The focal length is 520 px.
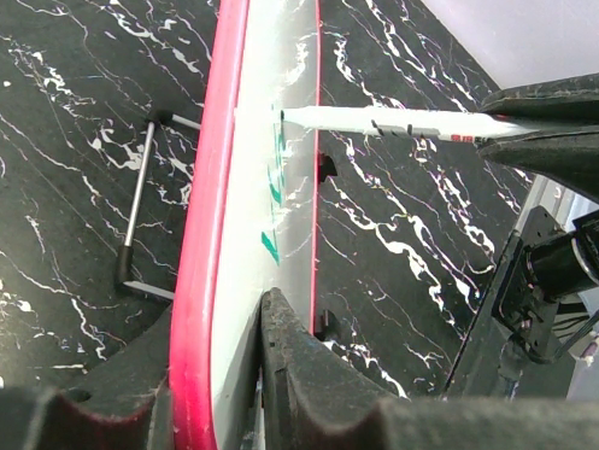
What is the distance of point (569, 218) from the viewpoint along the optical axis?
2.221 ft

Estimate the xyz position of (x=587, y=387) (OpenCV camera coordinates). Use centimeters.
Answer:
(30.1, 17.2, 57.9)

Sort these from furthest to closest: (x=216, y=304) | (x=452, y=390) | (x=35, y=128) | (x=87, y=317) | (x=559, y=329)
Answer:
(x=559, y=329) → (x=452, y=390) → (x=35, y=128) → (x=87, y=317) → (x=216, y=304)

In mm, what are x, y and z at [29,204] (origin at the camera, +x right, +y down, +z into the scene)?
(-172, -13, 314)

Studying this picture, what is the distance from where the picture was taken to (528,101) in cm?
18.5

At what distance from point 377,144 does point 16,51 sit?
0.344 meters

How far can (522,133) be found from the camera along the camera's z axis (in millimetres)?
189

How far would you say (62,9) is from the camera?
1.269 feet

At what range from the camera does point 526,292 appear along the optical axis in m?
0.569

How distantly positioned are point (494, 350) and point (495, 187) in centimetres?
20.9

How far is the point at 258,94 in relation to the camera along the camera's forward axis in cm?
12.5

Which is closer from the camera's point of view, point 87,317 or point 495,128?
point 495,128

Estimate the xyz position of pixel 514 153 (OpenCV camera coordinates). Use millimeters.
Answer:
(73, -24, 188)

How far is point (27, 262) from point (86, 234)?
0.042 m

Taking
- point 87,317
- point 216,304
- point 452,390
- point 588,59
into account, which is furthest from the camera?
point 588,59

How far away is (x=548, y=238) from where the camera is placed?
1.980ft

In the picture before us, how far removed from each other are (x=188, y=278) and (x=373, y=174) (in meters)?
0.447

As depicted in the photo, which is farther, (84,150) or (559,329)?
(559,329)

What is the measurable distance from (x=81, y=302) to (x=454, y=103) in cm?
52.1

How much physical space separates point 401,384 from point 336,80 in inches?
12.05

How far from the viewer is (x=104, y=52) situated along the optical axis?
0.394 m

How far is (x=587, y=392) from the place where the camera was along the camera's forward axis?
576 millimetres

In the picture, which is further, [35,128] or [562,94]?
[35,128]
